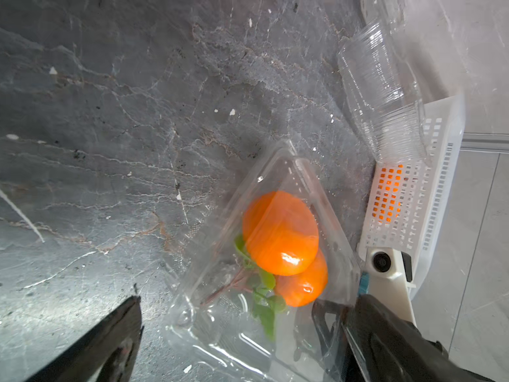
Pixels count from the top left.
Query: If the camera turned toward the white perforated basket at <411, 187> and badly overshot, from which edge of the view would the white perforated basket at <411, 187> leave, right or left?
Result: Left.
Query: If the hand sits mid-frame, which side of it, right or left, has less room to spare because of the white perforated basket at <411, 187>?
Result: Right.
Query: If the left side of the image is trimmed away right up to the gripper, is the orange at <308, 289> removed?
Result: No.
